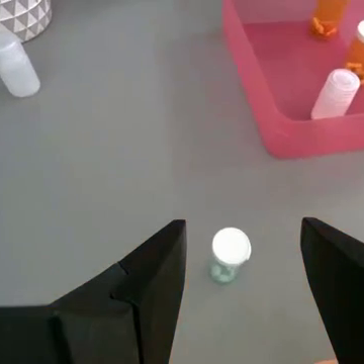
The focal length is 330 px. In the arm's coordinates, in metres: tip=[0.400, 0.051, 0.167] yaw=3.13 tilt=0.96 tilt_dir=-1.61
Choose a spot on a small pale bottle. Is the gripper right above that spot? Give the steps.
Small pale bottle: pixel (229, 252)
Going straight down, the gripper lands at: (224, 329)
Error right in the image ≈ 0.001 m
Error up in the image ≈ 0.037 m
Image right, in the arm's axes = (cos(yaw), sin(yaw)) = (cos(3.13), sin(3.13)) = (-1.000, 0.012)
Image up, in the arm's axes = (-sin(yaw), cos(yaw)) = (-0.012, -1.000)
Move = error right × image right + error up × image up = 0.001 × (-1.000, 0.012) + 0.037 × (-0.012, -1.000) = (-0.001, -0.037) m
Goal = tip + move = (0.400, 0.051) + (-0.001, -0.037) = (0.399, 0.014) m
Length of the move = √((-0.001)² + (-0.037)²) = 0.037 m
Lined up (within 0.02 m)? 0.037 ≥ 0.02, so no
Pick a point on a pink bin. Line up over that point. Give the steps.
Pink bin: pixel (287, 69)
Going straight down, the gripper lands at: (224, 329)
Error right in the image ≈ 0.080 m
Error up in the image ≈ 0.303 m
Image right, in the arm's axes = (cos(yaw), sin(yaw)) = (cos(3.13), sin(3.13)) = (-1.000, 0.012)
Image up, in the arm's axes = (-sin(yaw), cos(yaw)) = (-0.012, -1.000)
Move = error right × image right + error up × image up = 0.080 × (-1.000, 0.012) + 0.303 × (-0.012, -1.000) = (-0.084, -0.302) m
Goal = tip + move = (0.400, 0.051) + (-0.084, -0.302) = (0.316, -0.251) m
Length of the move = √((-0.084)² + (-0.302)²) = 0.313 m
Lined up already (within 0.02 m)? 0.313 ≥ 0.02, so no
